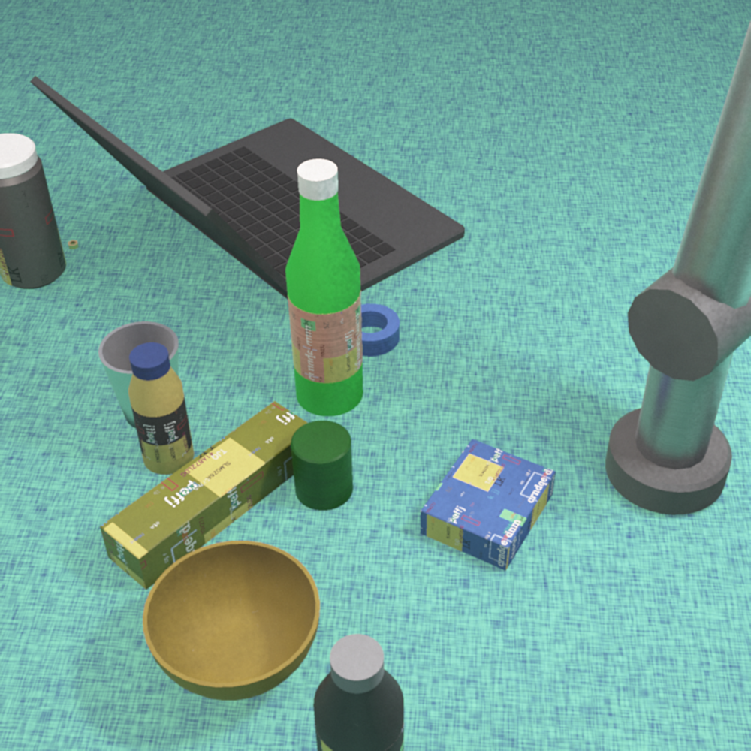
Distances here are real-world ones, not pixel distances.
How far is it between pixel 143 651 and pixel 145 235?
51.7 cm

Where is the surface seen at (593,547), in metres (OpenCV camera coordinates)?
(0.169, 0.133, 0.879)

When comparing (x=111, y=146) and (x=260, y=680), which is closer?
(x=260, y=680)

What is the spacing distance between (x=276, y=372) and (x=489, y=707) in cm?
38.2

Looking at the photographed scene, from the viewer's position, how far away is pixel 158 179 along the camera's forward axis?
3.182ft

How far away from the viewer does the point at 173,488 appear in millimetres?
878

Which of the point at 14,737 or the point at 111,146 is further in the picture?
the point at 111,146

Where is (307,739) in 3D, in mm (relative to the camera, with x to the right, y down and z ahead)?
(-46, 244, 762)

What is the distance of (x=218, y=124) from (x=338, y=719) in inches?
34.98

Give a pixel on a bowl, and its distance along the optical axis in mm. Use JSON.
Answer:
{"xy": [232, 619], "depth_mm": 828}

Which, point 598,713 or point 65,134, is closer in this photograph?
point 598,713

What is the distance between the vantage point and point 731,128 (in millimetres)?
695

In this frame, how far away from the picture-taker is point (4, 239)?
1080 mm

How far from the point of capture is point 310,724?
30.31 inches

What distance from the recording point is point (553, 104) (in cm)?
138.5

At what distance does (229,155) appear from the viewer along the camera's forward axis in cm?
128.2

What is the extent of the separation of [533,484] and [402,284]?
31.0cm

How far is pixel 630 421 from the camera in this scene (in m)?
0.93
